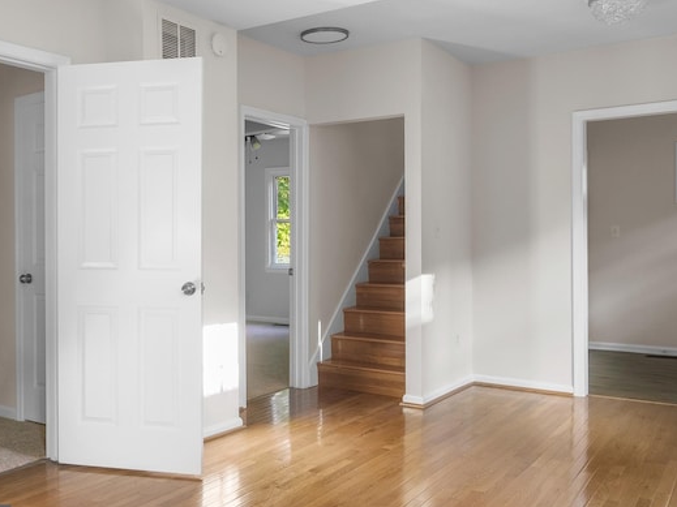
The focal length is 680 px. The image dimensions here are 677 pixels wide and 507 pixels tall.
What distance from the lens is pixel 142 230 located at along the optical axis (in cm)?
344

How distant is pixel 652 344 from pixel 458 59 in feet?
11.7

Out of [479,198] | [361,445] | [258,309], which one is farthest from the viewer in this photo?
[258,309]

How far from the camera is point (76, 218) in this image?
3.52 metres

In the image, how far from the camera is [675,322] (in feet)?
21.9

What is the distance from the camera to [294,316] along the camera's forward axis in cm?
542

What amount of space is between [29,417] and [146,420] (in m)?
1.44

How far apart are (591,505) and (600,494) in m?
0.15

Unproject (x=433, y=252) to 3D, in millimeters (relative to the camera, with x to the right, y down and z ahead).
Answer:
(701, -9, 5024)

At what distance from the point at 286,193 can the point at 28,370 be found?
5911mm

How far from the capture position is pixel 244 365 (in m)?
4.82

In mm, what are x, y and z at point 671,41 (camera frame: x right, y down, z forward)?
(2327, -1487, 4782)

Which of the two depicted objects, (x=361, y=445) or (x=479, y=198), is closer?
(x=361, y=445)

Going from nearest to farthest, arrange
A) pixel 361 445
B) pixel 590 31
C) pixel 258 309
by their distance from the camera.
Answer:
1. pixel 361 445
2. pixel 590 31
3. pixel 258 309

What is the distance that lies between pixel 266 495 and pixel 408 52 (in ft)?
10.5

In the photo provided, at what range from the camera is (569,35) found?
477 centimetres

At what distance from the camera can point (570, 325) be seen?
5187mm

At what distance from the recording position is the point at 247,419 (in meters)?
4.51

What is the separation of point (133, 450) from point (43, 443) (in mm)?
860

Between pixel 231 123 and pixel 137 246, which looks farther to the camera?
pixel 231 123

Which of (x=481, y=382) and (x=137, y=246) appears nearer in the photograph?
(x=137, y=246)

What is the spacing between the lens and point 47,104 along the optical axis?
361 centimetres

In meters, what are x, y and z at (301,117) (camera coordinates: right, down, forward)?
(-0.29, -1.06, 5.35)
